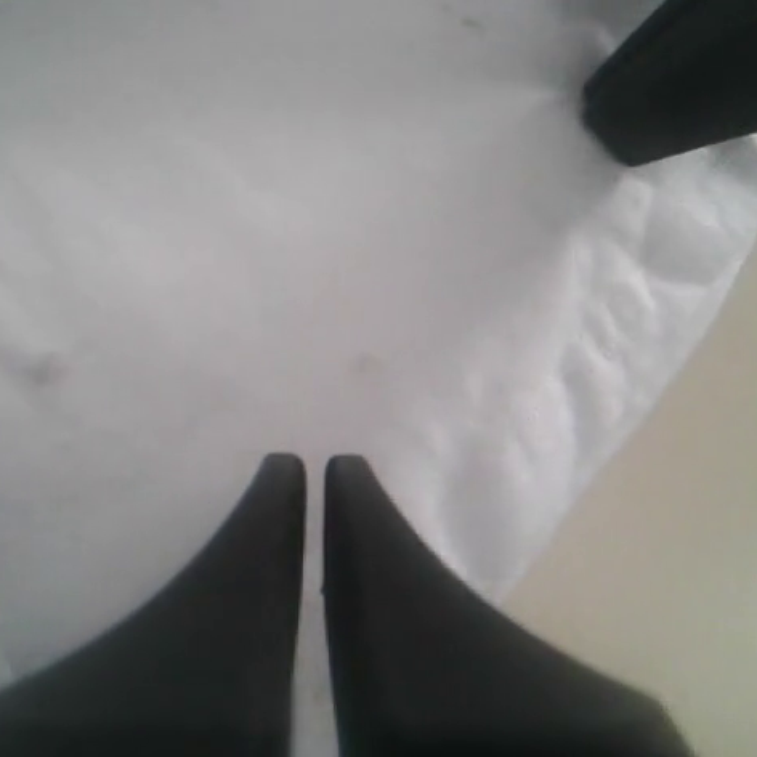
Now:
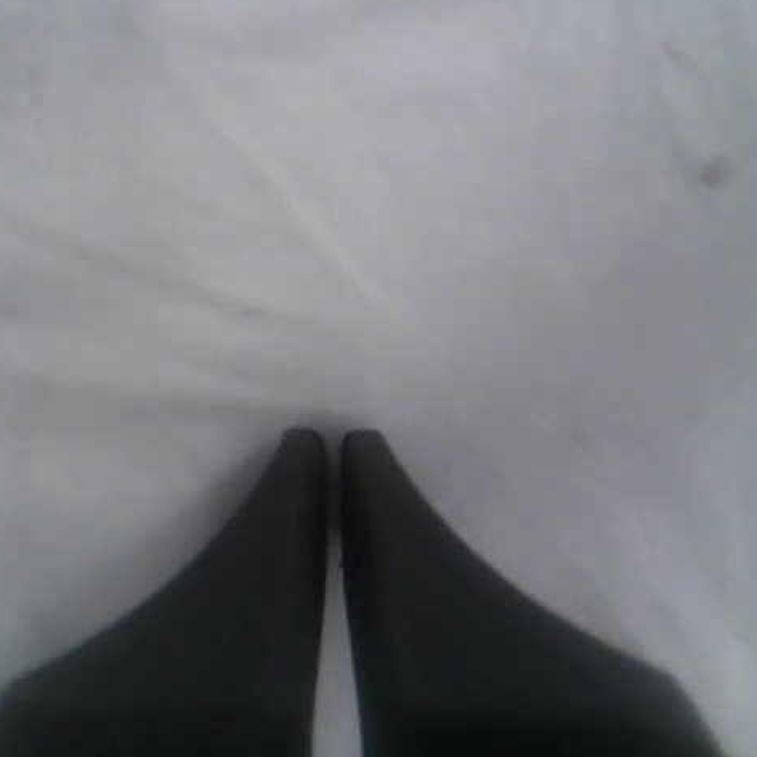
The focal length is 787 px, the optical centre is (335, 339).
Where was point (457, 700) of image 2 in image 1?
on the gripper
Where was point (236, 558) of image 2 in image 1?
on the gripper
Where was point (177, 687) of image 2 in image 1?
on the gripper
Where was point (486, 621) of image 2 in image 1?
on the gripper
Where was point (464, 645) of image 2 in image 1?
on the gripper
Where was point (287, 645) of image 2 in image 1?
on the gripper
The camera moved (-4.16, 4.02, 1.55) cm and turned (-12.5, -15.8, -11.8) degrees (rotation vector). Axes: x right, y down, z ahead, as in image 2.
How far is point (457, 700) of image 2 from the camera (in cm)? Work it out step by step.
Match in image 1: it moves with the camera, so can't triangulate
Depth by eye ~ 5.4 cm
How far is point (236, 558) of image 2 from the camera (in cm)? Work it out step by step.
Match in image 1: it moves with the camera, so can't triangulate
Depth by eye ~ 8.2 cm
